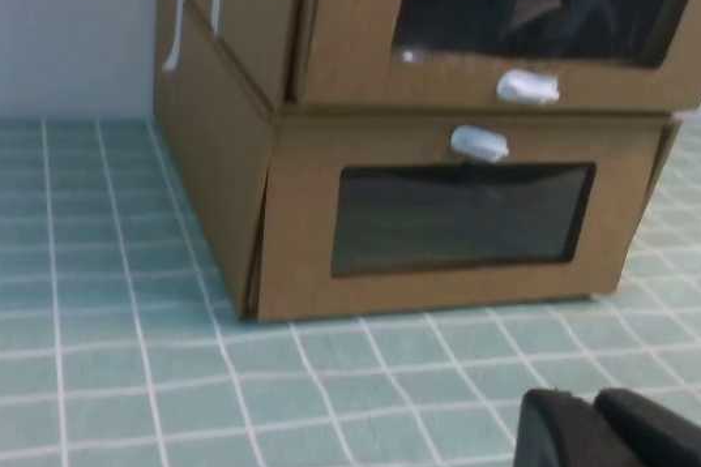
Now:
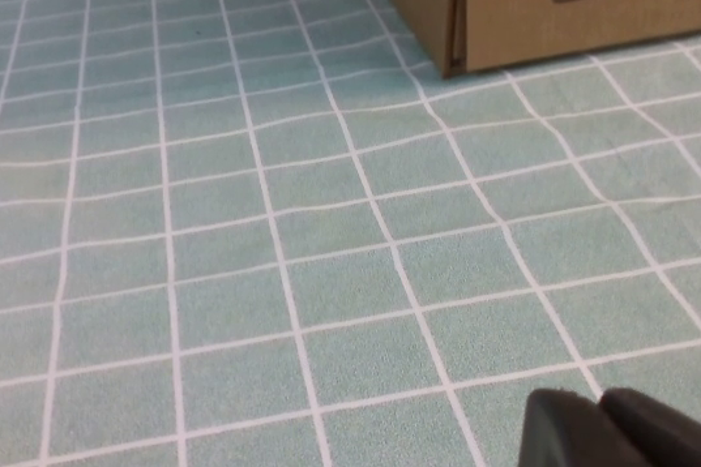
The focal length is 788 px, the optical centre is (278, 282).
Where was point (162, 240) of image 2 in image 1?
out of view
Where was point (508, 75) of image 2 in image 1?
[292, 326]
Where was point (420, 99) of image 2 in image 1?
[217, 340]
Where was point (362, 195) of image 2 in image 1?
[152, 433]
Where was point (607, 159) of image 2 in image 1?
[360, 421]
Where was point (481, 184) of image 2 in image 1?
[256, 433]
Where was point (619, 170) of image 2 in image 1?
[368, 433]
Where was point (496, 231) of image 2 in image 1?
out of view
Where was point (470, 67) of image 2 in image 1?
[261, 318]
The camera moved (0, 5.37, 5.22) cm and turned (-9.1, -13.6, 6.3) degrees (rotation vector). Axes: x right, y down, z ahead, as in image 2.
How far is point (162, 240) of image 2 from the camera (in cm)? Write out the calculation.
In image 1: out of view, so can't triangulate
Estimated depth ≈ 35.4 cm
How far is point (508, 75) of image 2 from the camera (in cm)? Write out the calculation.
In image 1: (292, 326)
Lens distortion: small
Without the rotation = (292, 326) rotated by (9.1, 13.6, -6.3) degrees = (482, 187)
Parallax in y = 187 - 75 = 112 px
Pixels from centre = 187 - 282 = -95 px
Depth = (focal length × move down - pixels from centre × move ahead) / parallax = (788 × 5.37 - (-95) × 5.22) / 112 = (4231.56 - (-495.9)) / 112 = 4727.46 / 112 = 42.2 cm
